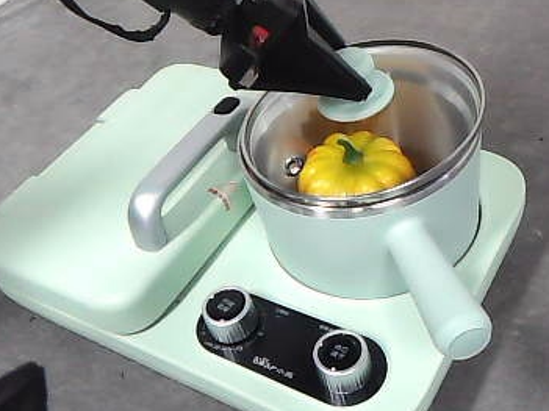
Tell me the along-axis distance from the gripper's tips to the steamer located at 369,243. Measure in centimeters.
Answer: 28.3 cm.
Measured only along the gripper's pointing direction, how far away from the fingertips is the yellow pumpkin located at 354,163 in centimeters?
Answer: 35.4 cm.
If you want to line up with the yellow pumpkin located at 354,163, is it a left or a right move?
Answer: Right.
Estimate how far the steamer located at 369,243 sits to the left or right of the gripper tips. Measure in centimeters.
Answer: Right: 3.9 cm.
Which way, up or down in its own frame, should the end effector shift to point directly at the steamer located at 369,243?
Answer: Down.
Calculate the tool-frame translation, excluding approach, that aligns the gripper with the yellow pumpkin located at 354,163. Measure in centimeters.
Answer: Right: 3.3 cm; down: 6.8 cm.
